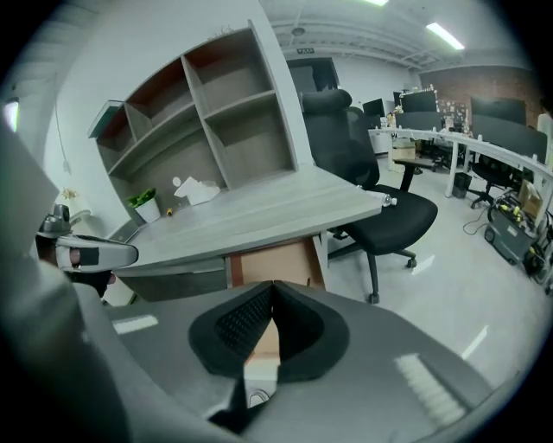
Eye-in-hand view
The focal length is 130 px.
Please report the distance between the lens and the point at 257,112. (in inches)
About 17.0 in
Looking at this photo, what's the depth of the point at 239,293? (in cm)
About 7.9 cm
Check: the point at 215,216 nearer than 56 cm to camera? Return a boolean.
True
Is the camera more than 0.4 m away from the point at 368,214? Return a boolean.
False
